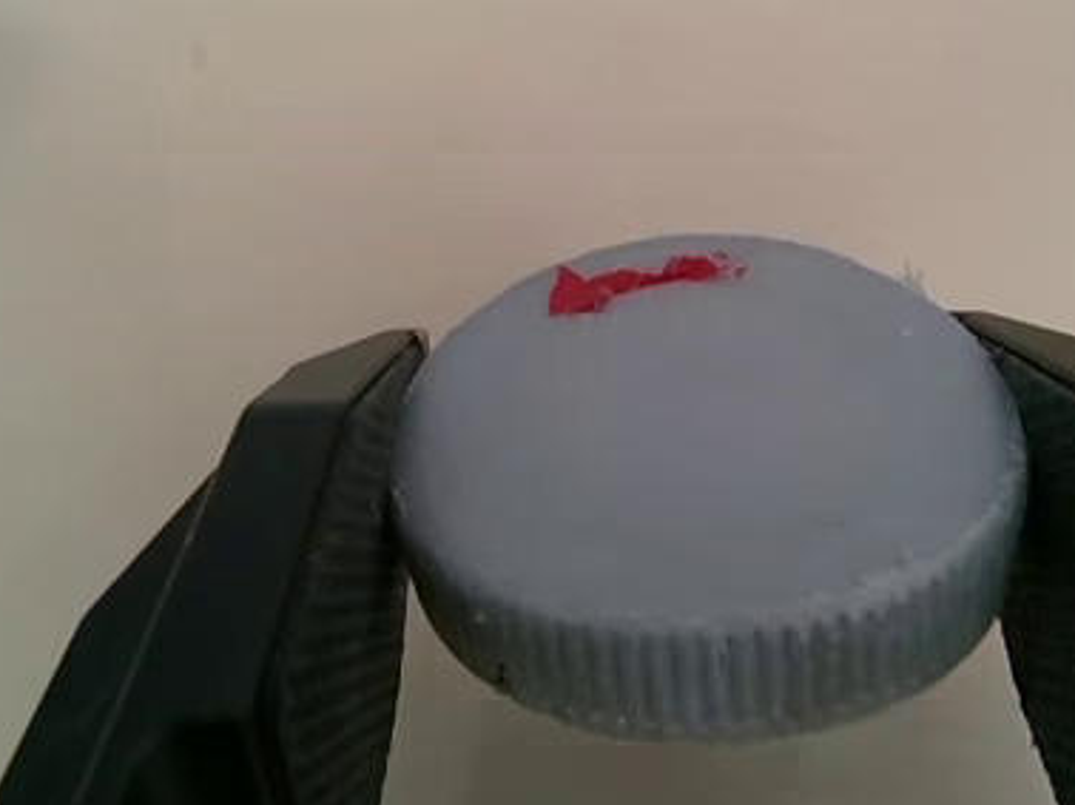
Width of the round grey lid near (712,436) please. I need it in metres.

0.044

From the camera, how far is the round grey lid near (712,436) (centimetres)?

7.9

